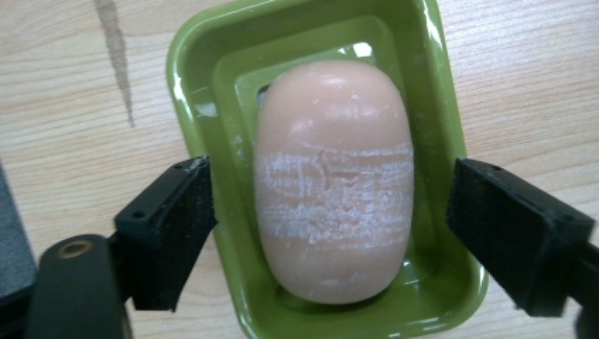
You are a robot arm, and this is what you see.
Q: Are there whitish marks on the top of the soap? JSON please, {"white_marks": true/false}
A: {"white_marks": true}
Q: Checking: how far is the spot at 139,163 from the green soap dish at pixel 438,85, in meters?
A: 0.132 m
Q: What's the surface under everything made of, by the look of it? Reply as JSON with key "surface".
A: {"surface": "light wood grain"}
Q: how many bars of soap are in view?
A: just one
